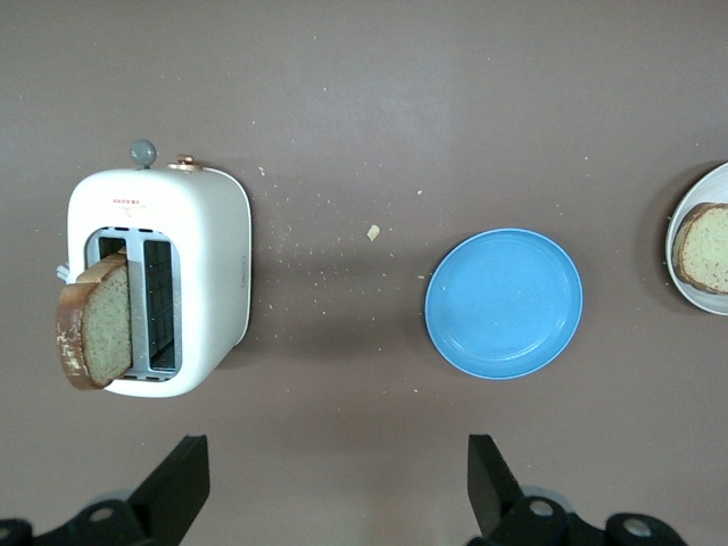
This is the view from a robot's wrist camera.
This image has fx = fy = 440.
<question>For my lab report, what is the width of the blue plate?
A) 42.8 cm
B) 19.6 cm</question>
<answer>B) 19.6 cm</answer>
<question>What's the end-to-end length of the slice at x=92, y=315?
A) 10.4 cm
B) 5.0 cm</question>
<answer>A) 10.4 cm</answer>
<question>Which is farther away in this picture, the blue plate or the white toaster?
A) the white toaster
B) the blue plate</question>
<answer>B) the blue plate</answer>
